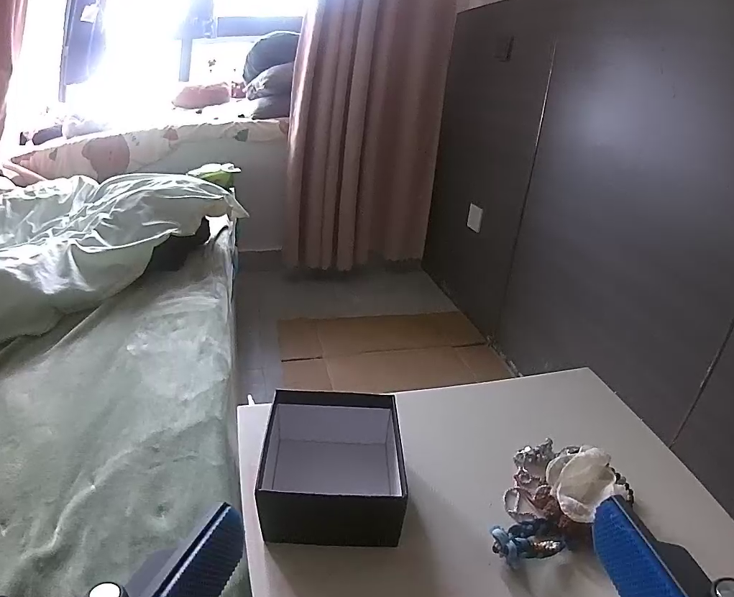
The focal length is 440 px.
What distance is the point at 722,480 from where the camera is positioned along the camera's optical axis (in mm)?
568

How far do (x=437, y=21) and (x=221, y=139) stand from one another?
0.962 metres

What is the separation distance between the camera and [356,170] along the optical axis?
1.661 metres

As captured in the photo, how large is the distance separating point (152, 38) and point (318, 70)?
4.824 feet

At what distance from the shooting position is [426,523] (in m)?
0.315

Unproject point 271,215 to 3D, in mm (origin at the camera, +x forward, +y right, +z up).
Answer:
(1807, -401, 354)

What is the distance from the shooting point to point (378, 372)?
1280 mm

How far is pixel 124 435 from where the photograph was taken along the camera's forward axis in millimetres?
375

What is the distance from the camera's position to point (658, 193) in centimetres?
75.6

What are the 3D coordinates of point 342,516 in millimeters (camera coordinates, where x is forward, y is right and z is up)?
(275, -19, -147)

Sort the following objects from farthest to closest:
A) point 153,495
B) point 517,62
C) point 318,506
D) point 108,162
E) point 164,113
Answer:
point 164,113
point 108,162
point 517,62
point 153,495
point 318,506

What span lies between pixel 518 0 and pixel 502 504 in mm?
1491

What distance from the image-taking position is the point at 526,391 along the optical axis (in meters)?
0.484

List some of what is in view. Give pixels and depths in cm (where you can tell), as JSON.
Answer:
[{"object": "rumpled duvet", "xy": [10, 256]}, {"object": "dark wardrobe wall", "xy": [707, 206], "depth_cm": 63.4}, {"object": "open black box", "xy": [333, 468], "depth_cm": 36.3}]

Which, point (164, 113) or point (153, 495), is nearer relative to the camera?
point (153, 495)

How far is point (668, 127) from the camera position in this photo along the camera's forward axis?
70.5cm

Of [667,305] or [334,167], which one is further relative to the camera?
[334,167]

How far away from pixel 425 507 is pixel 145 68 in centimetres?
278.5
